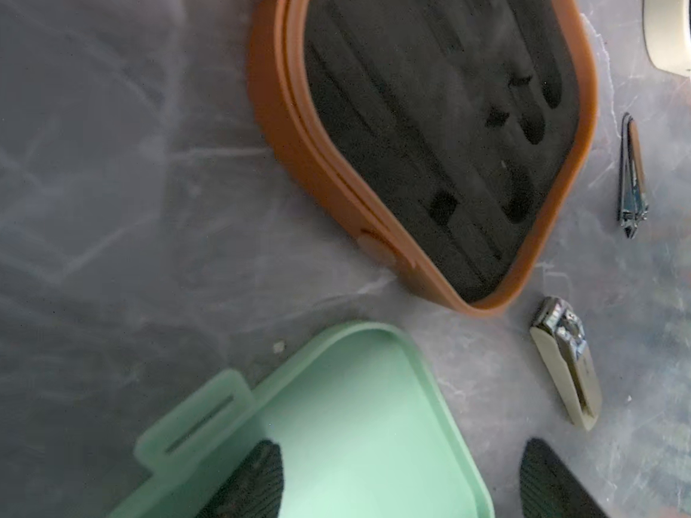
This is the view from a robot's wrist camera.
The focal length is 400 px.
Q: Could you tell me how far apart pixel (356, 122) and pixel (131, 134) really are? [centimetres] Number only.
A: 4.3
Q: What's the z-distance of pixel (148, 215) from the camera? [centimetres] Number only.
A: 8.6
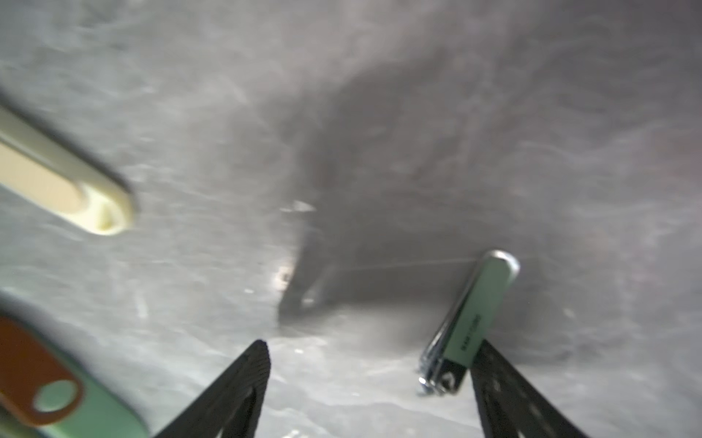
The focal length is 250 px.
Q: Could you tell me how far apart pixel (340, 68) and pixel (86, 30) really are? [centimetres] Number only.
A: 8.1
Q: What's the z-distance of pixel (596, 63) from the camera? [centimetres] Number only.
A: 6.6
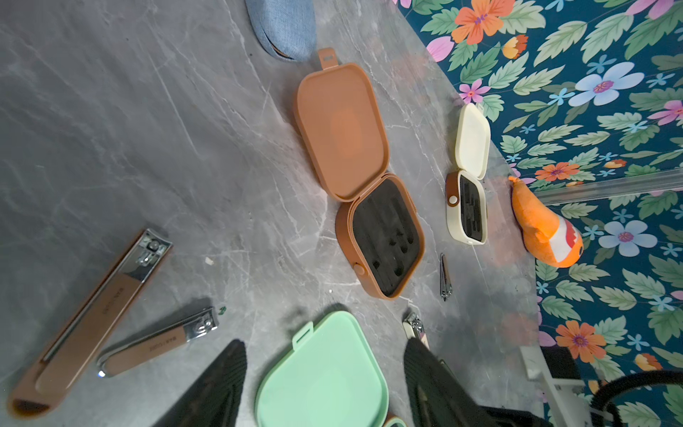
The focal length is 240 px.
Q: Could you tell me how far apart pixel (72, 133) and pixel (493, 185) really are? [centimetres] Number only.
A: 63.9
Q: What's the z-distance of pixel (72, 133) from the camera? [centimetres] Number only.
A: 12.6
